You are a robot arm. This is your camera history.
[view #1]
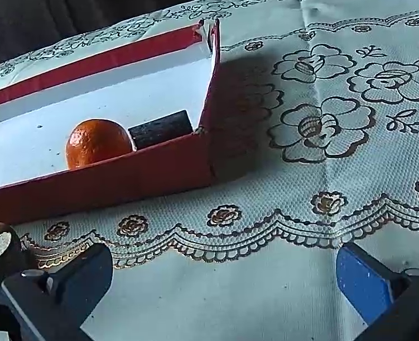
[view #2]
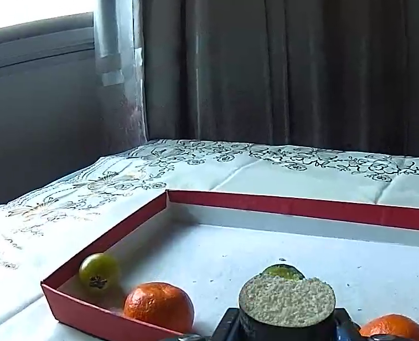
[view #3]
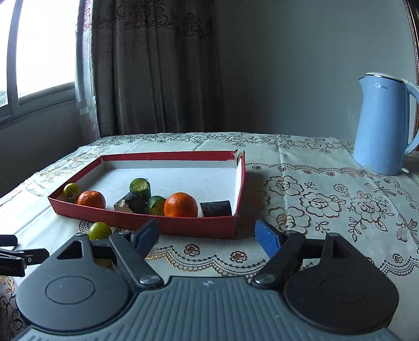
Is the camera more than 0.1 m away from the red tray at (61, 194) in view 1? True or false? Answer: true
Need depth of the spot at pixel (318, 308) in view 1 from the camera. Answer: It's about 0.150 m away.
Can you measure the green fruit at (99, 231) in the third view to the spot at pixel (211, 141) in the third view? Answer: Somewhere around 0.410 m.
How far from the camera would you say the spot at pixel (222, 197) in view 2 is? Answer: Its depth is about 0.402 m.
